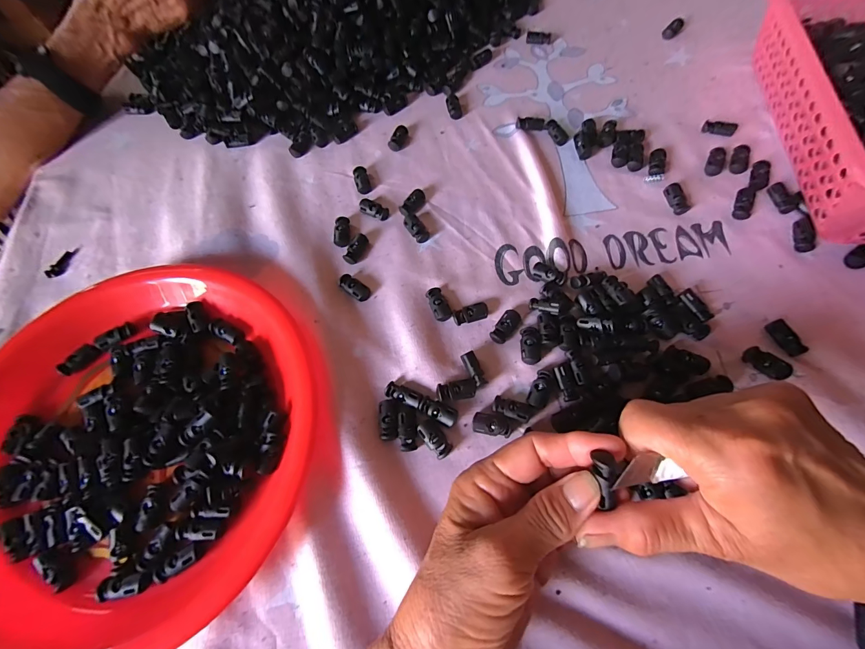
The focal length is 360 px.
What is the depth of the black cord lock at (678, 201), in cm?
32.3
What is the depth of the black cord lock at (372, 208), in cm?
33.6
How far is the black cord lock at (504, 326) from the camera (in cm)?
28.4
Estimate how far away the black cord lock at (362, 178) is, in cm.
35.1
